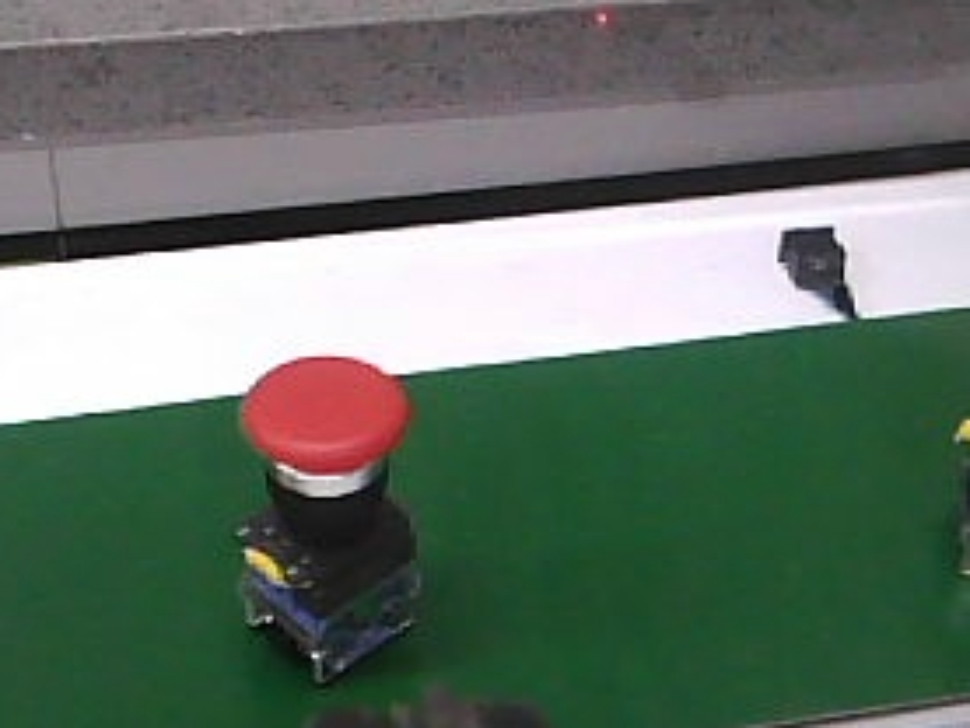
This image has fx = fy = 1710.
The red button sits 0.384 m from the camera.
To grasp the red button, the gripper must open about 0.037 m.
